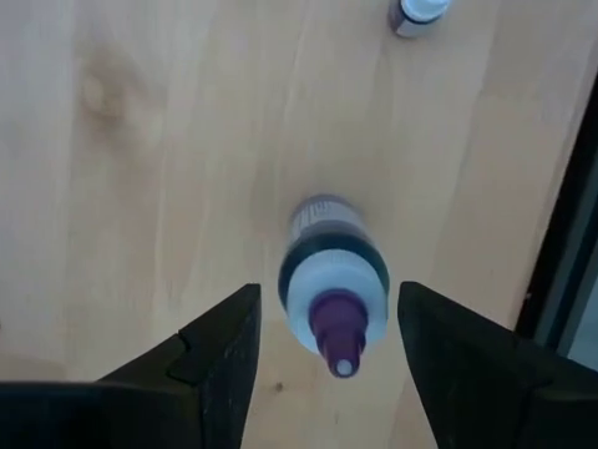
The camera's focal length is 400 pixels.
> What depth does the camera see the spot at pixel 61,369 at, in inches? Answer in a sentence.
The spot at pixel 61,369 is at a depth of 9.1 in.
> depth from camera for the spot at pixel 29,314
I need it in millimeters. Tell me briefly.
The spot at pixel 29,314 sits 223 mm from the camera.
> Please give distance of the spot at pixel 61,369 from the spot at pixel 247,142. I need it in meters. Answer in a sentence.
The straight-line distance between the spot at pixel 61,369 and the spot at pixel 247,142 is 0.174 m.
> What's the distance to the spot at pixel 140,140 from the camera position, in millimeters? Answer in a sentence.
The estimated depth of the spot at pixel 140,140 from the camera is 202 mm.
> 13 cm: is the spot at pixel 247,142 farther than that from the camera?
yes
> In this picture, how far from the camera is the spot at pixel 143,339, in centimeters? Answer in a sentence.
From the lens, the spot at pixel 143,339 is about 22.7 cm away.
